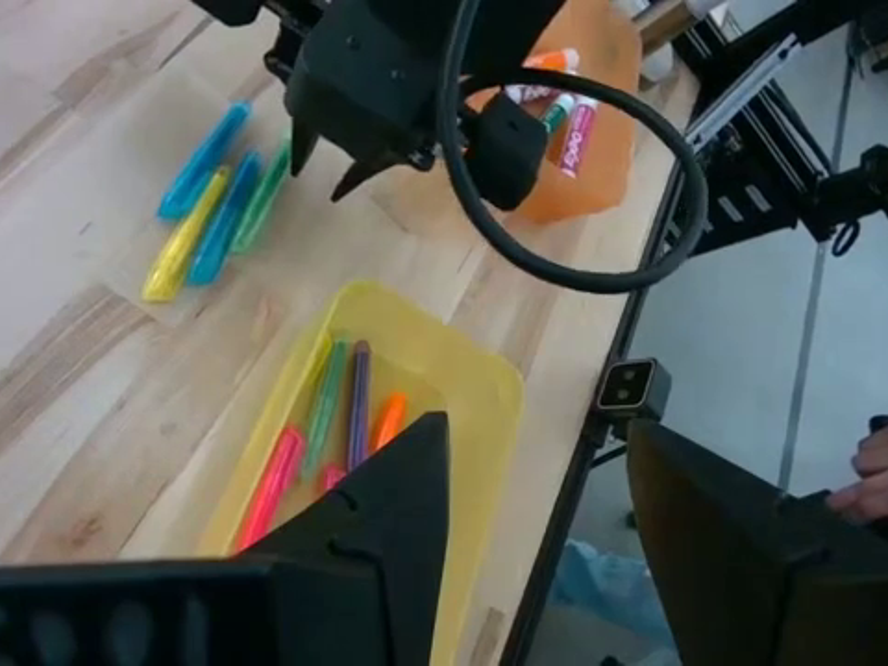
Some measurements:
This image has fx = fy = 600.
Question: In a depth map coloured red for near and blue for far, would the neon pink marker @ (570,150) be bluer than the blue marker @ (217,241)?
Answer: yes

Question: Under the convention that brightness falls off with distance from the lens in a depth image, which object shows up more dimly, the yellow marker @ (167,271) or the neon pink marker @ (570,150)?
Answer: the neon pink marker

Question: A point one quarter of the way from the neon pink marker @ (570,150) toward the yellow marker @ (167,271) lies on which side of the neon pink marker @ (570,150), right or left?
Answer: left

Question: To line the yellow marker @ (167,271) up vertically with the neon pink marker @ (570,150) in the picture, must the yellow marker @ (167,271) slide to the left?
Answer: no

